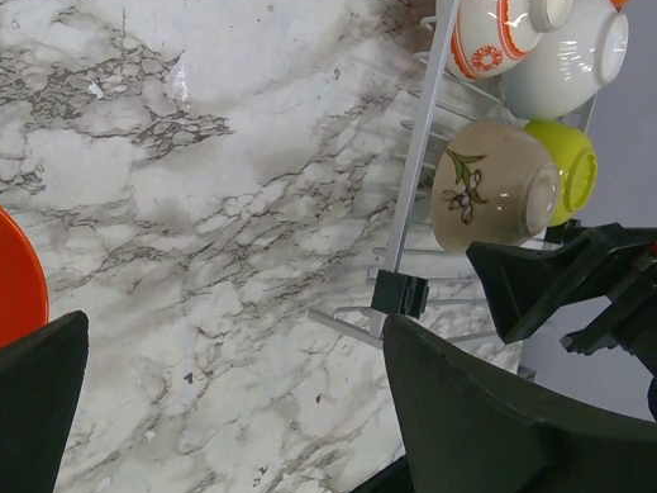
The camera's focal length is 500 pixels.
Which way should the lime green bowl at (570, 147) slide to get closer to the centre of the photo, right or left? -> left
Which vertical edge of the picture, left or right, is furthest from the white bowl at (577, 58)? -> left
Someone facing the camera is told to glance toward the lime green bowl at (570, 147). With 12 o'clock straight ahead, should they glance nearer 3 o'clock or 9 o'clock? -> 9 o'clock
